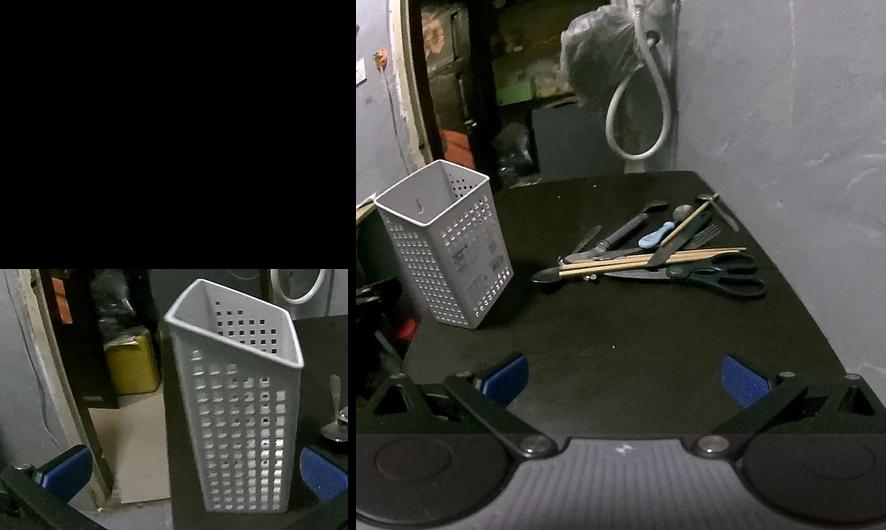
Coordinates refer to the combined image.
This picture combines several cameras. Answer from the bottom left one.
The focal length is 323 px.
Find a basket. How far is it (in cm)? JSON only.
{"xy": [236, 401], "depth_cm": 20.7}
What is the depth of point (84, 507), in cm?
119.6
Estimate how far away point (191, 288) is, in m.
0.258
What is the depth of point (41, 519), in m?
0.067
